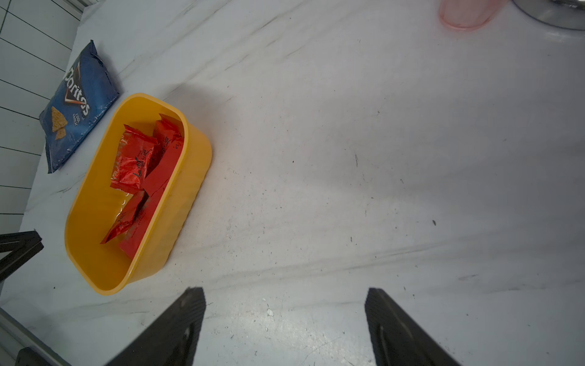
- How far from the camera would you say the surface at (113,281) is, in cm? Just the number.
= 29.2
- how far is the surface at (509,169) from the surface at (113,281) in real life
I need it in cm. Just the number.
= 49.1
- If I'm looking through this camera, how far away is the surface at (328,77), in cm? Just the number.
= 27.1
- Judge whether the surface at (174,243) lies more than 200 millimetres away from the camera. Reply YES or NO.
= YES
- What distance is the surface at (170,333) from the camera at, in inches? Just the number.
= 2.8
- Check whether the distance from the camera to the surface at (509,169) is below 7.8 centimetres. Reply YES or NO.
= NO
